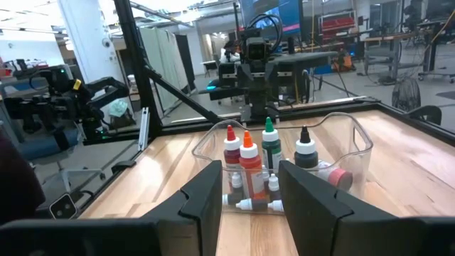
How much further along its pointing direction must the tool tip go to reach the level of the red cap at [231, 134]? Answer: around 26.6 cm
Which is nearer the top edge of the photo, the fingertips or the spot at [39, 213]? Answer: the fingertips
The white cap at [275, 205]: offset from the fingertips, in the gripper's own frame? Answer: 6.2 cm right, 17.8 cm down, 19.3 cm forward
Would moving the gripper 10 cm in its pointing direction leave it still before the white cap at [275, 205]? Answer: yes
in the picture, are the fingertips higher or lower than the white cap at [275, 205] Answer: higher
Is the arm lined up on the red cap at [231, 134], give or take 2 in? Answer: no
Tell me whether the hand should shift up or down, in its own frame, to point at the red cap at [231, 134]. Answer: down
